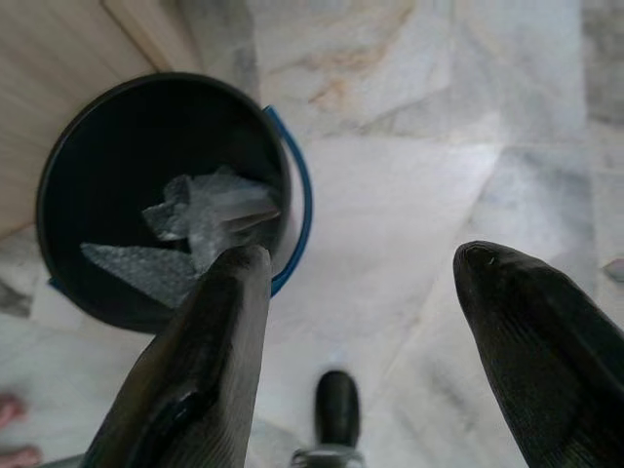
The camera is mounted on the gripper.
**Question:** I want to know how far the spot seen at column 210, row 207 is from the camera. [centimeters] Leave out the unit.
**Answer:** 60.5

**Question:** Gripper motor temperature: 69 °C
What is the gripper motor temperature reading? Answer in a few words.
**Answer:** 69 °C

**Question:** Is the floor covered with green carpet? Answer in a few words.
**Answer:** No, it's pale, marble-like flooring.

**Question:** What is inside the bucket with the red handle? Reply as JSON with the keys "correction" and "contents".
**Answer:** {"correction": "The bucket's handle is blue, not red.", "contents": "crumpled, translucent plastic-like material"}

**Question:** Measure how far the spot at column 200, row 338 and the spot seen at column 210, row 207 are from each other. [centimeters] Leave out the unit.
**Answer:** 56.4

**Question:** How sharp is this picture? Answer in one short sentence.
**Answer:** The picture is somewhat soft and blurry.

